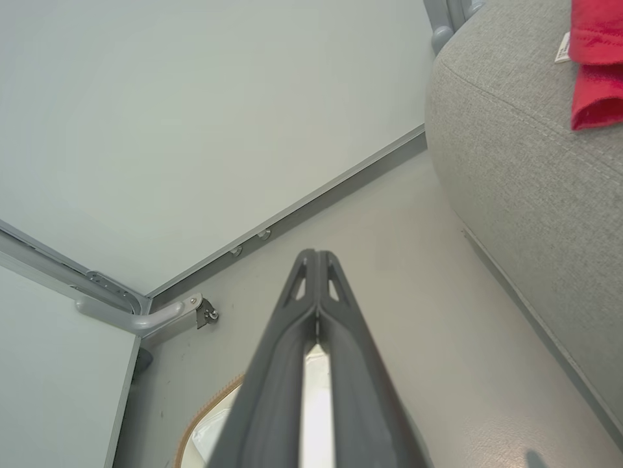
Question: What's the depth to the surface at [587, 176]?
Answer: 18.9 cm

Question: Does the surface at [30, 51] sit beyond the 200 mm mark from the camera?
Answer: yep

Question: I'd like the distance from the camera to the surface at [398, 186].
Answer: 72.1 cm

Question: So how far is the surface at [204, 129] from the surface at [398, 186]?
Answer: 43.1 cm

